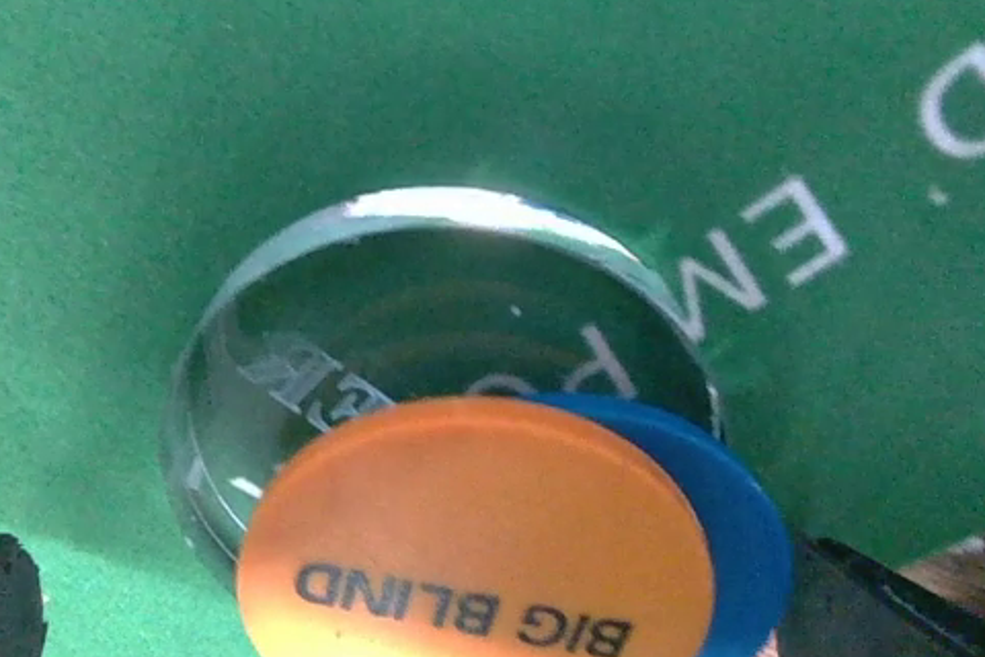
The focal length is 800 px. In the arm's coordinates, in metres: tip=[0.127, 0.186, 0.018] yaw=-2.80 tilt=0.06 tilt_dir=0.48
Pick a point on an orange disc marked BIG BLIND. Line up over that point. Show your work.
Orange disc marked BIG BLIND: pixel (475, 575)
Spot straight below the gripper: (409, 586)
Offset right in the image ≈ 0.007 m
Offset up in the image ≈ 0.013 m
Image right, in the arm's axes = (cos(yaw), sin(yaw)) = (cos(-2.80), sin(-2.80)) = (-0.942, -0.335)
Image up, in the arm's axes = (-sin(yaw), cos(yaw)) = (0.335, -0.942)
Move = offset right × image right + offset up × image up = 0.007 × (-0.942, -0.335) + 0.013 × (0.335, -0.942) = (-0.002, -0.015) m
Goal = tip + move = (0.127, 0.186) + (-0.002, -0.015) = (0.125, 0.171) m
Distance to move = √((-0.002)² + (-0.015)²) = 0.015 m
Lined up to begin with (within 0.02 m)? 0.015 < 0.02, so yes
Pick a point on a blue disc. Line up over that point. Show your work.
Blue disc: pixel (743, 528)
Spot straight below the gripper: (409, 586)
Offset right in the image ≈ 0.034 m
Offset up in the image ≈ 0.017 m
Image right, in the arm's axes = (cos(yaw), sin(yaw)) = (cos(-2.80), sin(-2.80)) = (-0.942, -0.335)
Image up, in the arm's axes = (-sin(yaw), cos(yaw)) = (0.335, -0.942)
Move = offset right × image right + offset up × image up = 0.034 × (-0.942, -0.335) + 0.017 × (0.335, -0.942) = (-0.026, -0.027) m
Goal = tip + move = (0.127, 0.186) + (-0.026, -0.027) = (0.101, 0.159) m
Distance to move = √((-0.026)² + (-0.027)²) = 0.037 m
Lined up to begin with (within 0.02 m)? 0.037 ≥ 0.02, so no
